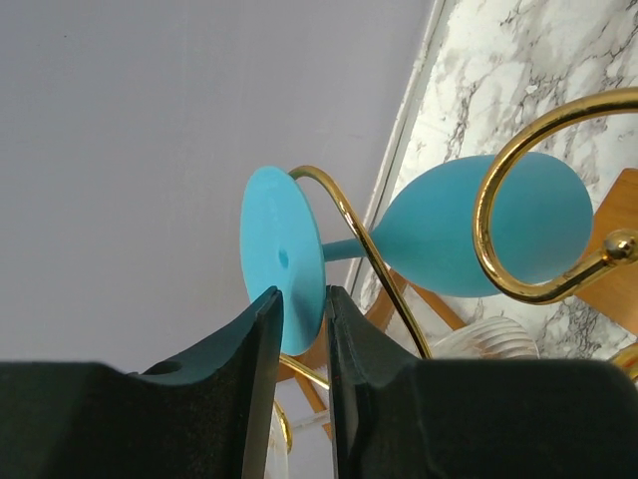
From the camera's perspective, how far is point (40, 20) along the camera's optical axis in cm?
32.8

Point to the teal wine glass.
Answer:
(434, 230)

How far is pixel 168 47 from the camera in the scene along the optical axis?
15.19 inches

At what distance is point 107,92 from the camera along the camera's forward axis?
379 mm

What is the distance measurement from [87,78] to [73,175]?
0.328ft

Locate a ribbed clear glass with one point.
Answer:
[488,340]

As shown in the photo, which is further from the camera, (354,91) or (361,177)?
(361,177)

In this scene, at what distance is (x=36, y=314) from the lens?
1.517ft

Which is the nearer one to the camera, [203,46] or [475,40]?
[203,46]

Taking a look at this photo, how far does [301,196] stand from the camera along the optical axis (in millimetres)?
132

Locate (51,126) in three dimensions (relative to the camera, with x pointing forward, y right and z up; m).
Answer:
(0.372, -0.261, 0.114)

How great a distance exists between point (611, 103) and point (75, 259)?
0.516m

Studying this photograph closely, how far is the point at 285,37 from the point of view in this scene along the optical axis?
1.435 feet

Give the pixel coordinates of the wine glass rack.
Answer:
(371, 259)

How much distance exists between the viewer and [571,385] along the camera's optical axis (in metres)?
0.033

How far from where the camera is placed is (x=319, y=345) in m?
0.547

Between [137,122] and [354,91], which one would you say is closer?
[137,122]

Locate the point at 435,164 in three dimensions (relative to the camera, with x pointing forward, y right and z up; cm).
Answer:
(52.0, 15.0, 10.7)

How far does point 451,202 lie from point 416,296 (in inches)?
16.07

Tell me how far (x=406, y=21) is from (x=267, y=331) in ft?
1.687
